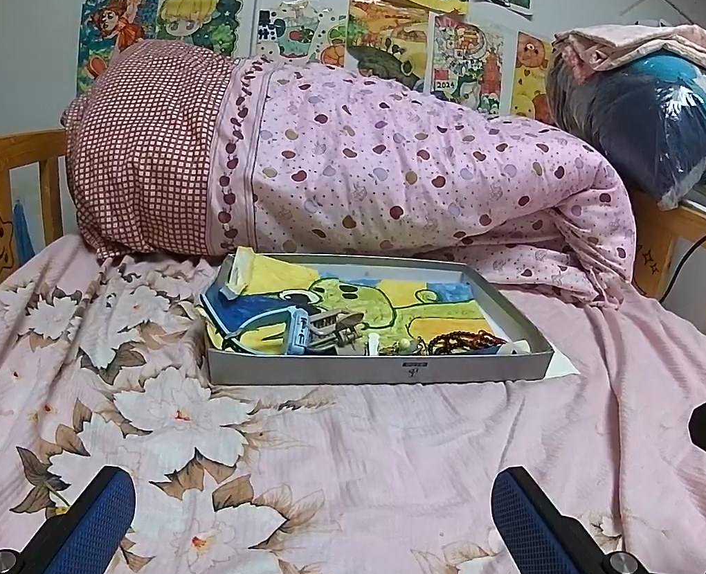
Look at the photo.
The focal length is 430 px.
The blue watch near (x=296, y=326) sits three hundred sixty-seven millimetres from the camera.
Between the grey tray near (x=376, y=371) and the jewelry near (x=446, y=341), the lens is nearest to the grey tray.
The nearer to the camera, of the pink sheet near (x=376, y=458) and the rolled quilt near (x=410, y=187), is the pink sheet.
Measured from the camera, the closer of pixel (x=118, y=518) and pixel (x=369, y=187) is pixel (x=118, y=518).
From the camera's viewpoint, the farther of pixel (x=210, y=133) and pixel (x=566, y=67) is pixel (x=566, y=67).
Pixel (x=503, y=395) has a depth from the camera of three hundred eighty millimetres.
